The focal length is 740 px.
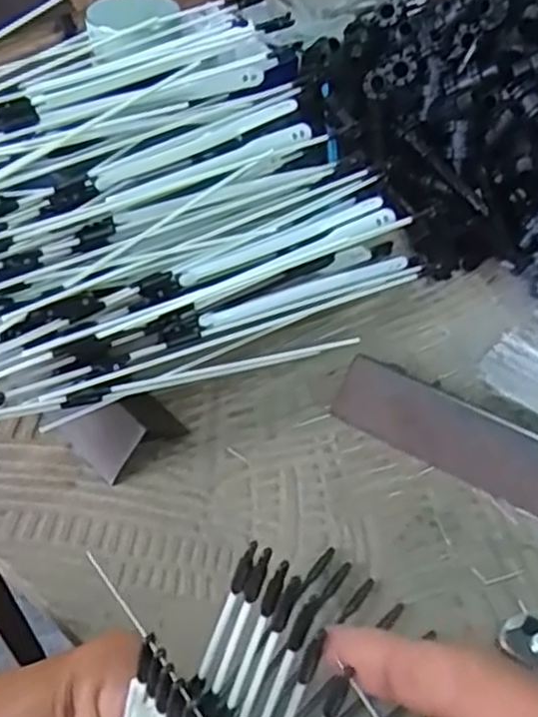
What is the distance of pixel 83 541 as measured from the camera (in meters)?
0.350

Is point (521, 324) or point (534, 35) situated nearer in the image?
point (521, 324)

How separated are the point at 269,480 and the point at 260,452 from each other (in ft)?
0.059

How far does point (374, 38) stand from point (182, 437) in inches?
15.41

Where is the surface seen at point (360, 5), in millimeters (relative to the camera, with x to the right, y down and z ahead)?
(84, -324, 666)

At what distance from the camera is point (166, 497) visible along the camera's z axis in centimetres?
36.7

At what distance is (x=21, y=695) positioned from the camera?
0.231 m

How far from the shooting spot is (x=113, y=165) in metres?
0.383

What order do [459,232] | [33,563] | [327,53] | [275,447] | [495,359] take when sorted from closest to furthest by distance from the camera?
[33,563] → [275,447] → [495,359] → [459,232] → [327,53]

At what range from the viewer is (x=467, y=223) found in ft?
1.626

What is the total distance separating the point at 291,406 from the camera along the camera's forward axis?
16.09 inches

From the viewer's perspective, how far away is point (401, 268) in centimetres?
45.2

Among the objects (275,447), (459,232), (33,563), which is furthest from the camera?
(459,232)

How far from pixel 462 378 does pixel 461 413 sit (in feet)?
0.164

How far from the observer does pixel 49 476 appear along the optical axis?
373 millimetres

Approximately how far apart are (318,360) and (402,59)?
0.883 feet

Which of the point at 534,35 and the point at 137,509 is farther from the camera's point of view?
the point at 534,35

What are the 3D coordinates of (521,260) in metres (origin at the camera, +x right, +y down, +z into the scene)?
(0.158, -0.062, 0.462)

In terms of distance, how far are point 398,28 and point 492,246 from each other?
0.736 feet

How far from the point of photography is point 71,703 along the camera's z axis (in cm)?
22.7

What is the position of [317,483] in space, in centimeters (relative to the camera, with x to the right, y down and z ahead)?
(2.5, 6.3, 37.4)

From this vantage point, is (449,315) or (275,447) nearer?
(275,447)

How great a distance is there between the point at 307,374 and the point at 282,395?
0.022 meters
